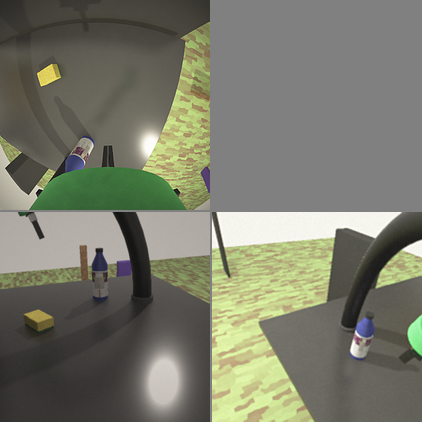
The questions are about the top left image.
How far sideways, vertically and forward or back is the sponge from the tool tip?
left 21.2 centimeters, up 17.7 centimeters, forward 20.6 centimeters
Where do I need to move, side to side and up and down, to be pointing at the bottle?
left 9.6 centimeters, down 10.5 centimeters
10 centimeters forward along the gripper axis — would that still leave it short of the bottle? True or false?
true
